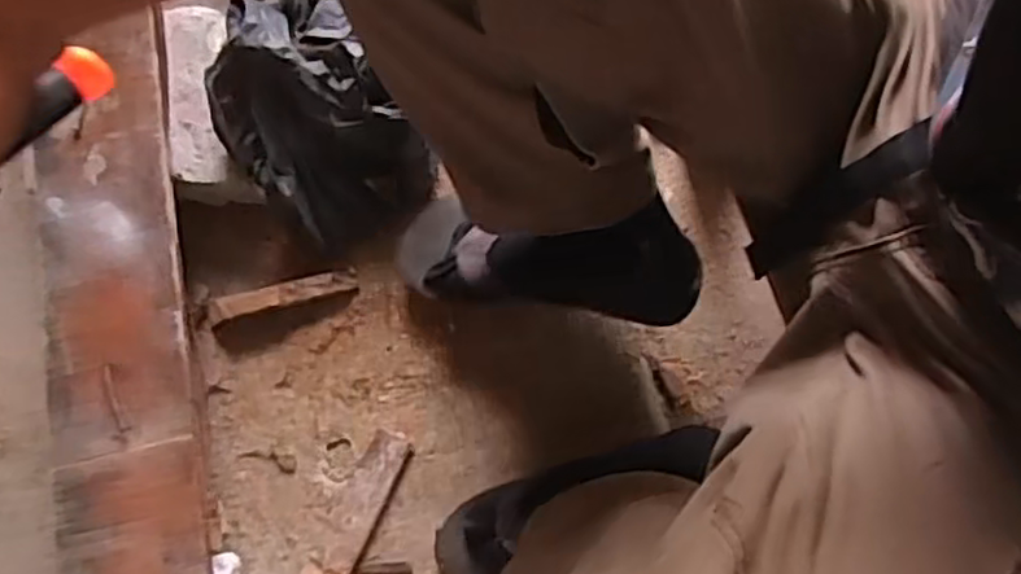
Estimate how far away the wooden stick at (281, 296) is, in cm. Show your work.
Endpoints: (204, 315), (356, 278)
Physical size ≈ 14.6 cm
Size in the image = √((356 - 204)² + (315 - 278)²) = 156 px
Focal length ≈ 840 px
Depth = focal length × physical size / size in the image = 840 × 14.6 / 156 = 78.6 cm
